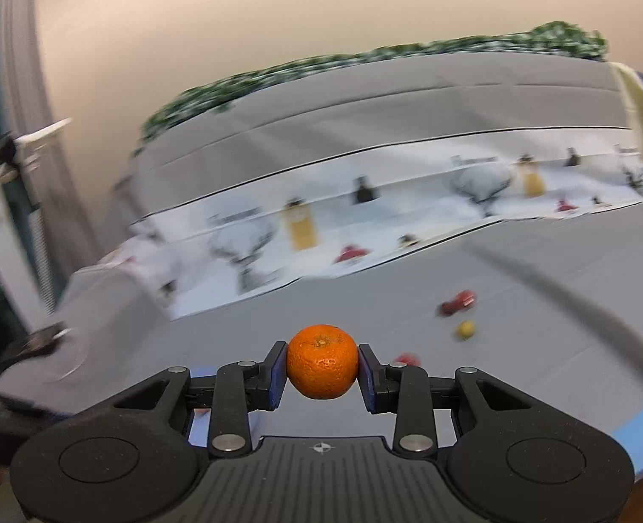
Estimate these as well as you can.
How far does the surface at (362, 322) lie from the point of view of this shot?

Approximately 51.4 cm

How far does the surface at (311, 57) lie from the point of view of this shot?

Approximately 75.9 cm

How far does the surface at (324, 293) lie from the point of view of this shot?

Approximately 61.4 cm

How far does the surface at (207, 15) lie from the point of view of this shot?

Approximately 69.4 cm

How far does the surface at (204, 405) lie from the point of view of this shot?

Approximately 8.3 cm

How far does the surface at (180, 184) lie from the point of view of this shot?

Approximately 73.8 cm

